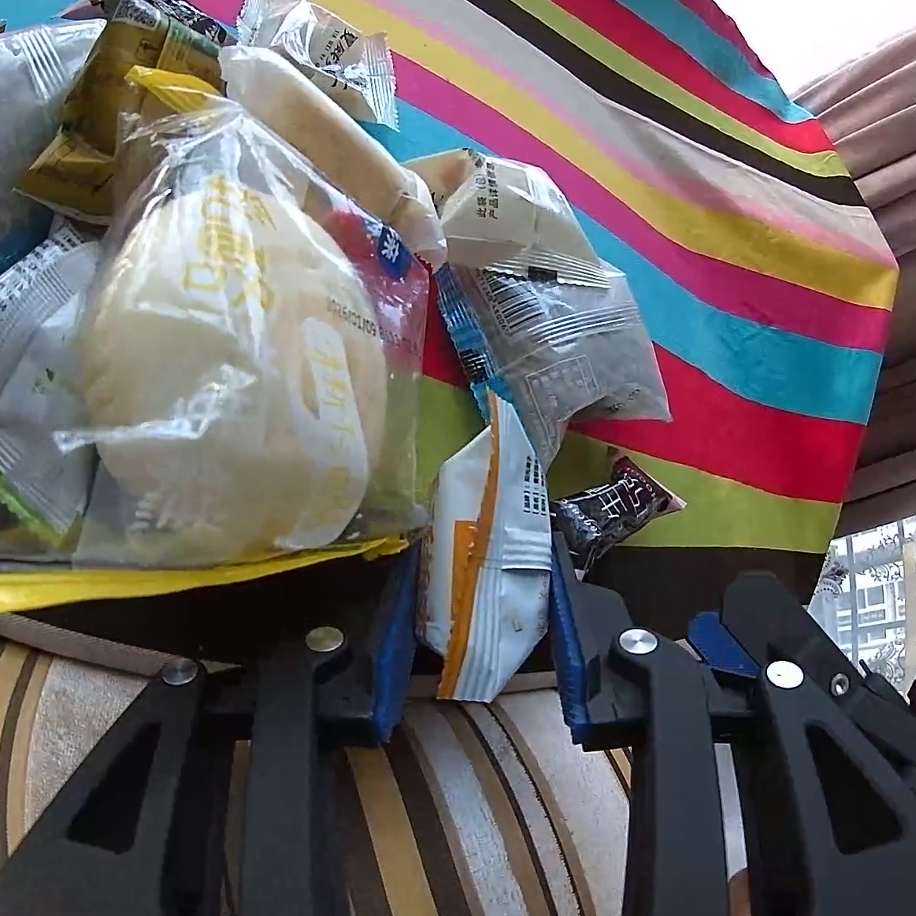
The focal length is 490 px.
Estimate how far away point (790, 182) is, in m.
0.366
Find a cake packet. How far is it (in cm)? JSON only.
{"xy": [488, 536], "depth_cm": 9.5}
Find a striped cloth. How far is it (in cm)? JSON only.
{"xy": [550, 35], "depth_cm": 29.8}
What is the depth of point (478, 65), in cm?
23.4
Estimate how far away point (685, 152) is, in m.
0.338
